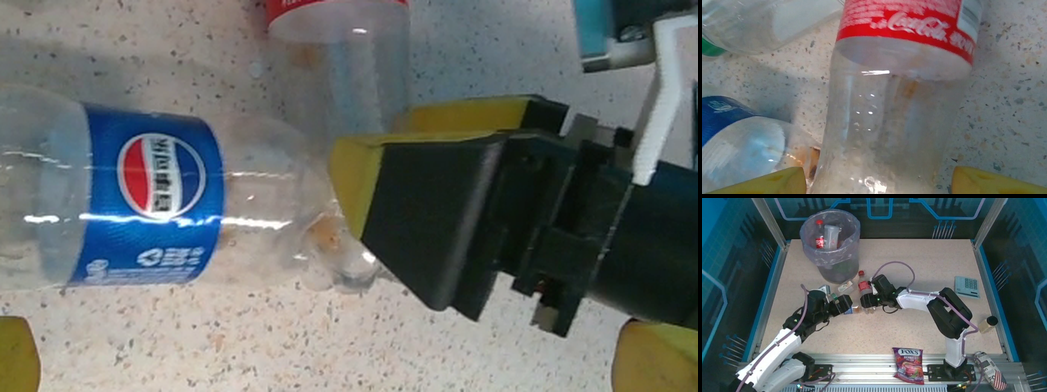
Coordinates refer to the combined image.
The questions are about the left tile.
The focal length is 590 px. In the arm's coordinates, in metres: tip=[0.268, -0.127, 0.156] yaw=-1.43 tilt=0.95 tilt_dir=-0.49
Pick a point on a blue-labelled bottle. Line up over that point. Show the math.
Blue-labelled bottle: pixel (134, 184)
Spot straight below the gripper: (57, 312)
Offset right in the picture ≈ 0.000 m
Offset up in the picture ≈ 0.037 m
Picture right, in the arm's axes = (cos(yaw), sin(yaw)) = (cos(-1.43), sin(-1.43)) = (0.140, -0.990)
Picture up, in the arm's axes = (-sin(yaw), cos(yaw)) = (0.990, 0.140)
Move = offset right * picture right + offset up * picture up = 0.000 * (0.140, -0.990) + 0.037 * (0.990, 0.140) = (0.037, 0.005) m
Goal = tip + move = (0.268, -0.127) + (0.037, 0.005) = (0.305, -0.122) m
Length of the move = sqrt(0.037^2 + 0.005^2) = 0.037 m
Lined up already (within 0.02 m)? 0.037 >= 0.02, so no
